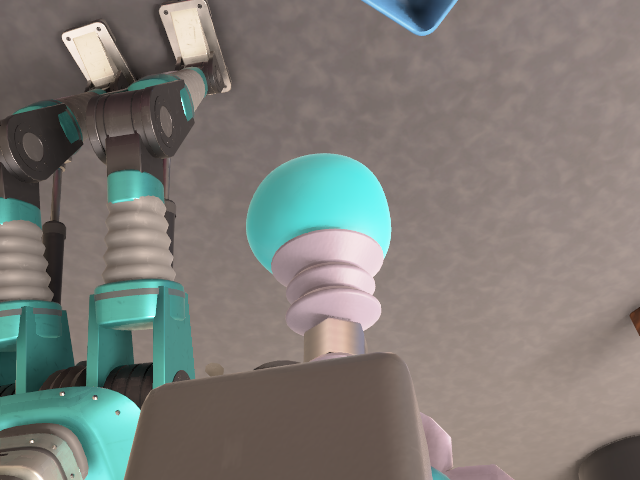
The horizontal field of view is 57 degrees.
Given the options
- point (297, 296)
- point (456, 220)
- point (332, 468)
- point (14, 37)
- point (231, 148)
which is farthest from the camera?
point (456, 220)

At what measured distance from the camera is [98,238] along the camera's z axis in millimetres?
1536

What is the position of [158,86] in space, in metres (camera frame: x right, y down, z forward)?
(-0.220, -0.209, 0.808)

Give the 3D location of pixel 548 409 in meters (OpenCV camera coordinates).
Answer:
(0.802, 0.595, 2.085)

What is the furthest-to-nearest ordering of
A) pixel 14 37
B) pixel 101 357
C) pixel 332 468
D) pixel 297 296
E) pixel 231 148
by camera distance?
1. pixel 231 148
2. pixel 14 37
3. pixel 101 357
4. pixel 297 296
5. pixel 332 468

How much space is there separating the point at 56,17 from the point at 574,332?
5.258ft

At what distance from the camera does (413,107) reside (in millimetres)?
1283

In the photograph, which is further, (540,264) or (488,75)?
(540,264)

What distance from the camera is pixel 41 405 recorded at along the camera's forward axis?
652 mm

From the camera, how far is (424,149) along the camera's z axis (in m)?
1.35

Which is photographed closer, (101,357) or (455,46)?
(101,357)

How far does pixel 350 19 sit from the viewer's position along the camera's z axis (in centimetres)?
115.4

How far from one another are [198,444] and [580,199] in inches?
60.69

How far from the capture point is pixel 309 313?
0.12 metres

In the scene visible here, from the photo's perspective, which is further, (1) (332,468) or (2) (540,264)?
(2) (540,264)

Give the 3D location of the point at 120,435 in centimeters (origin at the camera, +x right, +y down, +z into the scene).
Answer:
(-22.2, 21.7, 66.1)

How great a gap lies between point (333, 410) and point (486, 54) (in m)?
1.25

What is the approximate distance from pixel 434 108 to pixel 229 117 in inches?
17.56

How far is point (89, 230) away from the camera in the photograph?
1.52 m

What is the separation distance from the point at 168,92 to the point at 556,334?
56.28 inches

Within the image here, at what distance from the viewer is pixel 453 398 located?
2.04m

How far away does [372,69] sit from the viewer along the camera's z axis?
48.17 inches

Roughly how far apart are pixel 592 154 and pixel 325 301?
141.3 centimetres
